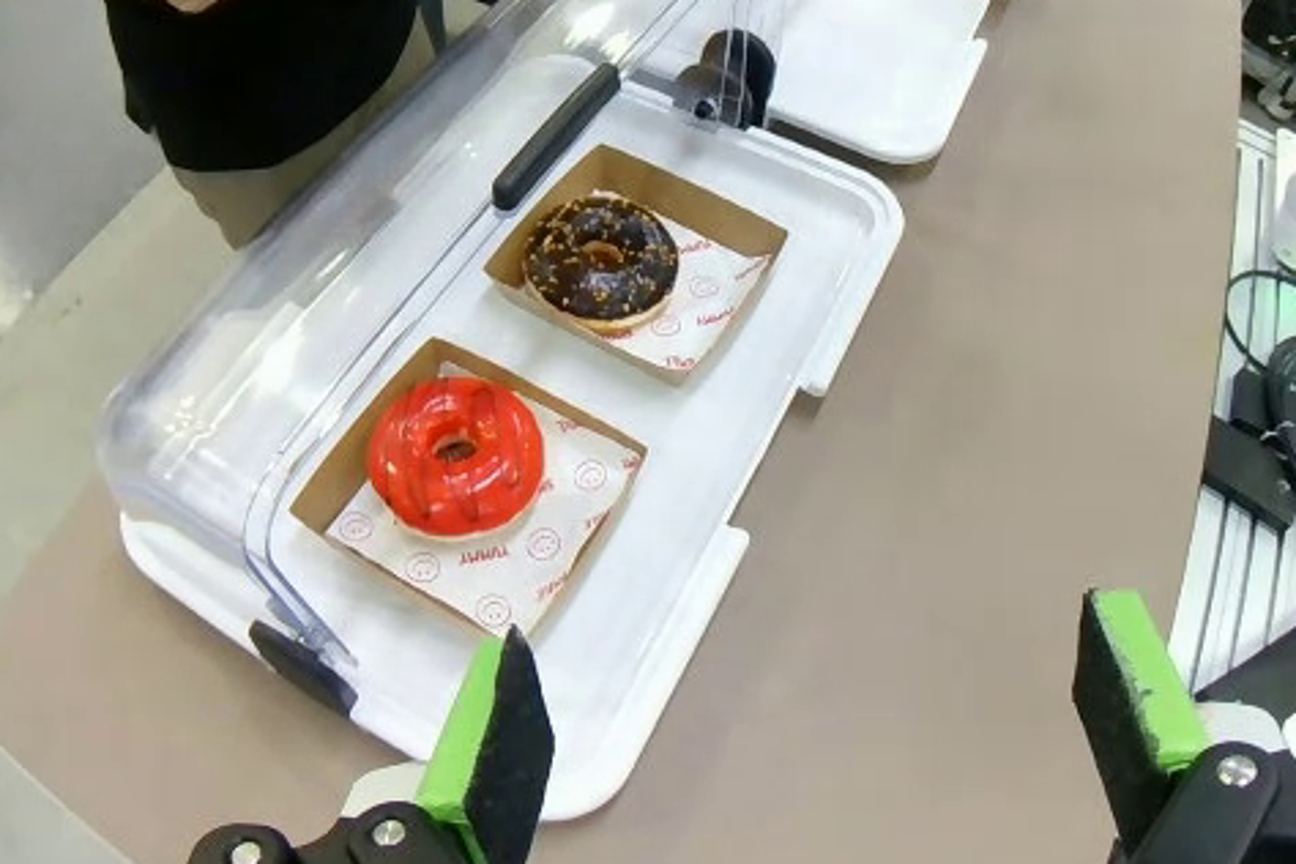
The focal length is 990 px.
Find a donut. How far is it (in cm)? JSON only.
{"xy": [457, 452], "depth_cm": 50.4}
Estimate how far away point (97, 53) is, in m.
1.920
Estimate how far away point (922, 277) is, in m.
0.651
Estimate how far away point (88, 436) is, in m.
1.423
